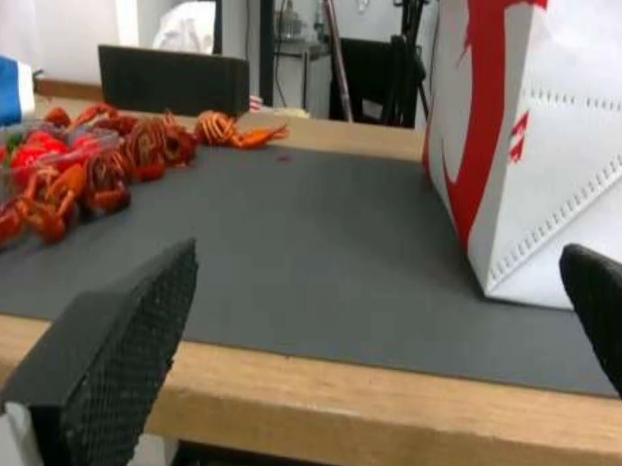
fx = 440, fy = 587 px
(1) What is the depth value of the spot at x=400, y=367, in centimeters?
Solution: 20.0 cm
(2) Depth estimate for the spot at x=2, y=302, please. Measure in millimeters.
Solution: 247 mm
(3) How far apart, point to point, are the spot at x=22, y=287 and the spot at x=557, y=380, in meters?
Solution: 0.290 m
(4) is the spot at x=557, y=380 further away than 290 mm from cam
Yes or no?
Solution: no
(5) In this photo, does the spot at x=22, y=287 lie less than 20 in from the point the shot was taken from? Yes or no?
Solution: yes
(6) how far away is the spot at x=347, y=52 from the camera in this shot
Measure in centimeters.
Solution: 274.6 cm
